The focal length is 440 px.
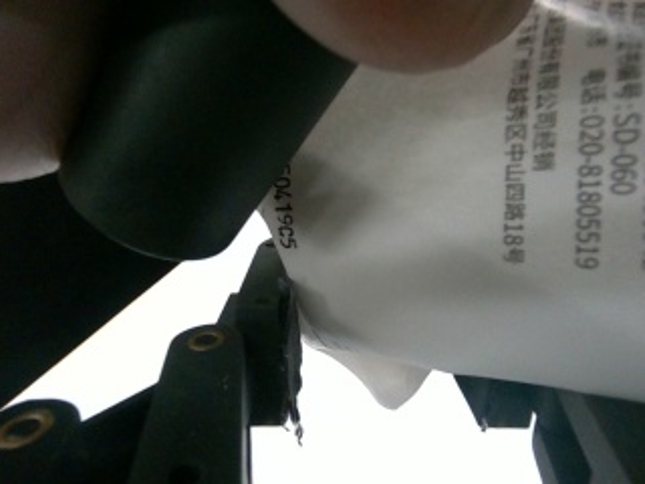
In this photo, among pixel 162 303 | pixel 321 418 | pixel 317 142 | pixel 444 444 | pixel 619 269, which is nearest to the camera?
pixel 619 269

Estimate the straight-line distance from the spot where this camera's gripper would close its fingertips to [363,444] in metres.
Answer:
0.149

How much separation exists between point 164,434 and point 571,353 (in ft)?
0.182

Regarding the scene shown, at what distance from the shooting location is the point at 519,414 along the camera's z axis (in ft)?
0.249

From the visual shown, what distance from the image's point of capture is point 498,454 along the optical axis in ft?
0.644

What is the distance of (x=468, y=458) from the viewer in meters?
0.199

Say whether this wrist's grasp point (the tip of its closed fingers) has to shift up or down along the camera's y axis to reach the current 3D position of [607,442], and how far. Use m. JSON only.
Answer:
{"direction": "down", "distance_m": 0.019}

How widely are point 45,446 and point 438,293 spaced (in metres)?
0.057

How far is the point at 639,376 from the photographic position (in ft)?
0.185

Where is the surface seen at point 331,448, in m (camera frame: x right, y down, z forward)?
(0.005, 0.108, 0.228)

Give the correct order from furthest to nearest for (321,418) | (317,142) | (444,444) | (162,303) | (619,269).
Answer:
1. (162,303)
2. (321,418)
3. (444,444)
4. (317,142)
5. (619,269)

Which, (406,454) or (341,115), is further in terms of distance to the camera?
(406,454)

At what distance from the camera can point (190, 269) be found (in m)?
0.480

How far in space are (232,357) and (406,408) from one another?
190 millimetres

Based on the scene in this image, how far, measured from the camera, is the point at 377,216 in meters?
0.071

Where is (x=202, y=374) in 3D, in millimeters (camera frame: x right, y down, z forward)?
(-18, 20, 66)

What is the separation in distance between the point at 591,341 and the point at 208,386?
53 millimetres

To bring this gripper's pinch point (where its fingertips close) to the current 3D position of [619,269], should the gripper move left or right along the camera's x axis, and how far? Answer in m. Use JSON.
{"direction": "right", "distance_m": 0.025}

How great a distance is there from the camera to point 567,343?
60mm

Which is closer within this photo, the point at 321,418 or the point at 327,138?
the point at 327,138

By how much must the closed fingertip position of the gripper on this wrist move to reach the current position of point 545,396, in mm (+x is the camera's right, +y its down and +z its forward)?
(25, 19, -41)

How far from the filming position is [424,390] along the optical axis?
0.241 metres

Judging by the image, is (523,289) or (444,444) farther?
(444,444)

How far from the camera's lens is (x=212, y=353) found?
7.1 cm

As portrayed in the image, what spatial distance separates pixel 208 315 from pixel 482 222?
0.353m

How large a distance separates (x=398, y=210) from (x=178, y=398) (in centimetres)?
4.2

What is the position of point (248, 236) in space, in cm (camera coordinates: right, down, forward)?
(-8.5, -0.6, 51.0)
